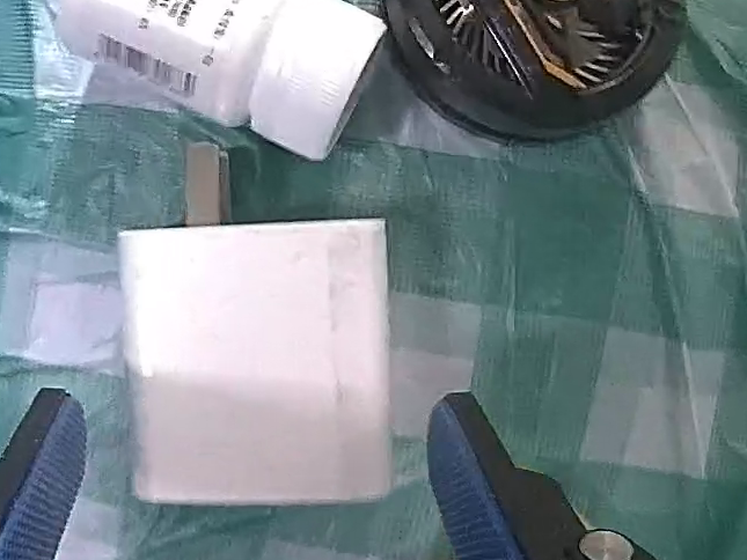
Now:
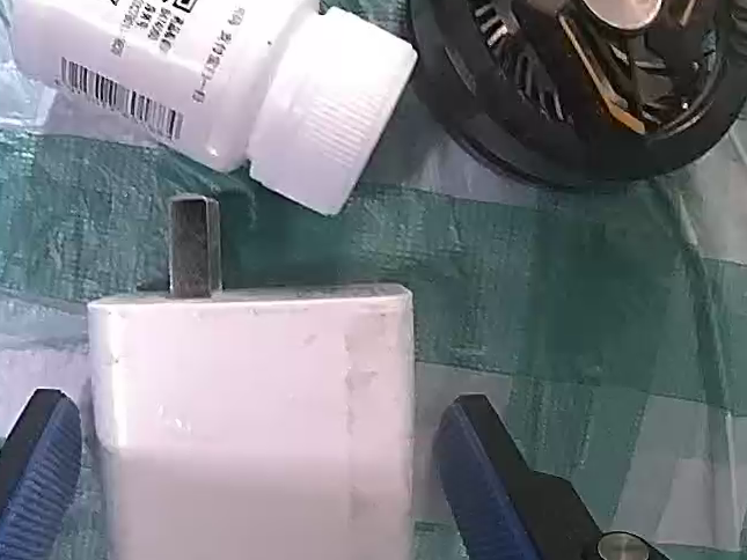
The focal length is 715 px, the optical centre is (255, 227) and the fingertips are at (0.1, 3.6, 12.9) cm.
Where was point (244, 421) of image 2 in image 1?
[245, 332]
